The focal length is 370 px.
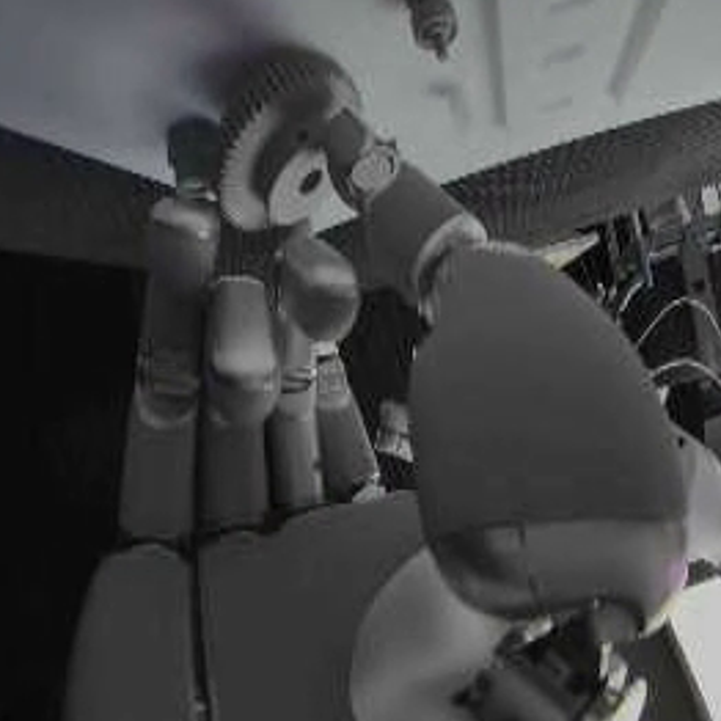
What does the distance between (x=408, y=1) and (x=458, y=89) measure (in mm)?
56

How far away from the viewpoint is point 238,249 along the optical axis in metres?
0.283

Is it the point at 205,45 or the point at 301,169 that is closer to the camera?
the point at 205,45

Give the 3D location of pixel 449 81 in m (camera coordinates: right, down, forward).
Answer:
(0.037, -0.091, 0.130)

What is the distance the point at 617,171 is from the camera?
282 mm

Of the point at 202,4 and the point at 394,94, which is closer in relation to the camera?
the point at 202,4

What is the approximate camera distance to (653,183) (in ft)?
1.102

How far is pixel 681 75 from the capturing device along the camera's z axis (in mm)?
123

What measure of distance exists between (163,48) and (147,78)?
1.4 centimetres

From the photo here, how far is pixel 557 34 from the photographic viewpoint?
0.315ft

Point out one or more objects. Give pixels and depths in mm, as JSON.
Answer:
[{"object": "toothed gear", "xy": [287, 155], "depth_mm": 115}, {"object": "small upright peg", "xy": [427, 9], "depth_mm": 80}]

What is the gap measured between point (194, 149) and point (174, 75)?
0.087 feet

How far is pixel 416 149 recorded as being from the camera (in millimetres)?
184

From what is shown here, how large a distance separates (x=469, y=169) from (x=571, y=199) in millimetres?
209

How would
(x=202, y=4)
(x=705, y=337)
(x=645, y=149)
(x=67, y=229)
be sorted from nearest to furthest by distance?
1. (x=202, y=4)
2. (x=67, y=229)
3. (x=645, y=149)
4. (x=705, y=337)

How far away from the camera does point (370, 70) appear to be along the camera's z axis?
11.6 centimetres

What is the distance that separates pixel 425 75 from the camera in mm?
124

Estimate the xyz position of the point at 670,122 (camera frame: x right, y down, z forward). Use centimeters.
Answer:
(23.2, -13.3, 18.7)
